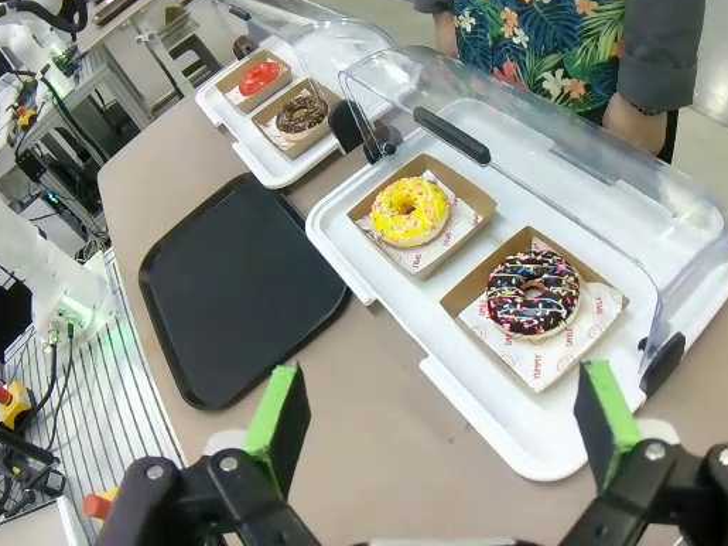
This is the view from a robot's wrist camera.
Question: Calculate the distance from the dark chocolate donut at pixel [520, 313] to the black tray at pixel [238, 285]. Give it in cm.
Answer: 38.9 cm

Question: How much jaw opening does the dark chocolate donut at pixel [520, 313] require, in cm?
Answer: 8.7 cm

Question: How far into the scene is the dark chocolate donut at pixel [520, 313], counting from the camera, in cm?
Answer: 46.2 cm

